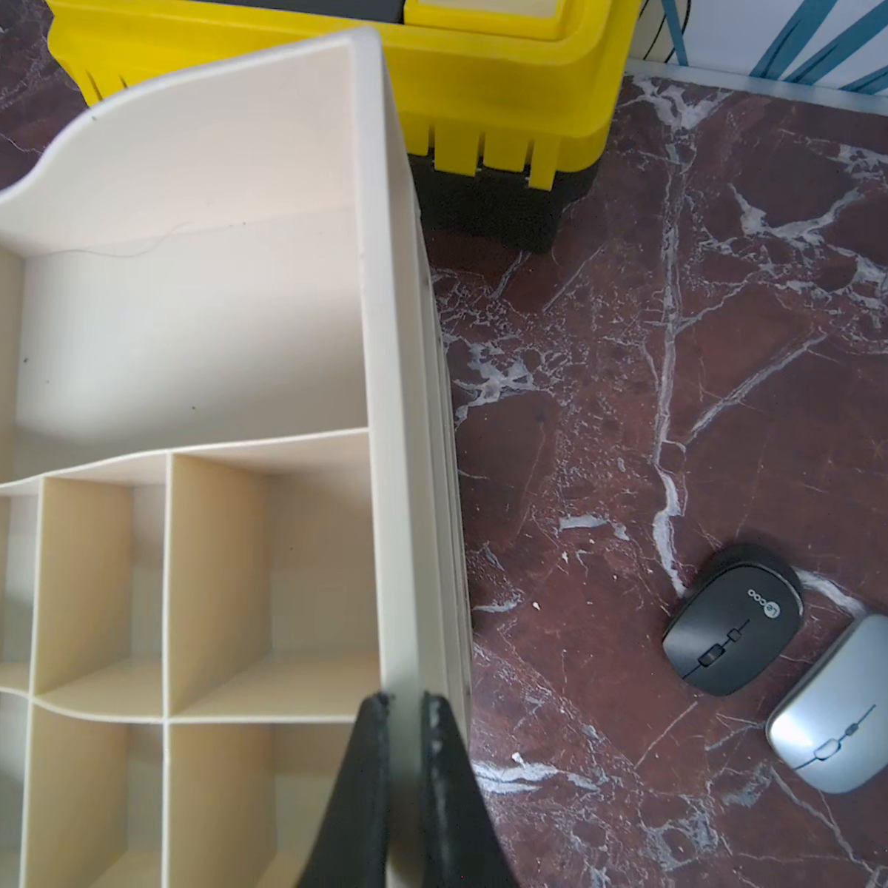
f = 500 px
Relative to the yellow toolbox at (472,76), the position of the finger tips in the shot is lower.
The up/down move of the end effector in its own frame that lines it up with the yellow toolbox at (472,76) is 0.13 m up.
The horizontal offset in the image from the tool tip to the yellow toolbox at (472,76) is 0.03 m right.
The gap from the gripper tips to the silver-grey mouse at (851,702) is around 0.37 m.
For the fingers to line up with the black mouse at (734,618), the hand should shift 0.21 m right.
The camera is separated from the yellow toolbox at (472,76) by 0.25 m.
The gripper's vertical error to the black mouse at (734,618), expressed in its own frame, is 0.16 m down.
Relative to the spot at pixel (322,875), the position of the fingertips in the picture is higher.
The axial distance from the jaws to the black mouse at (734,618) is 0.18 m.
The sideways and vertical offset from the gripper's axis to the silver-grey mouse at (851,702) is 0.28 m right and 0.19 m down.
